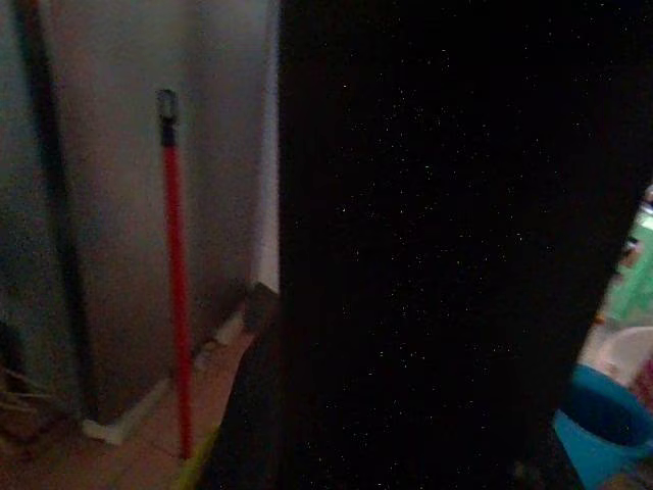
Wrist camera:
### Could you check which is nearer to the camera, point column 600, row 247 or point column 69, row 241?
Point column 600, row 247.

### Point column 78, row 362 vs point column 142, row 441, which is nearer the lens?
Point column 78, row 362.

### Which one is less deep in the scene, point column 48, row 394 or point column 65, row 194?
Point column 65, row 194.

### what depth is point column 132, row 424 at
No need to be exact.
95 cm.

### How far does point column 65, row 194 sit from point column 69, row 241? No need to be exact.
9 cm.

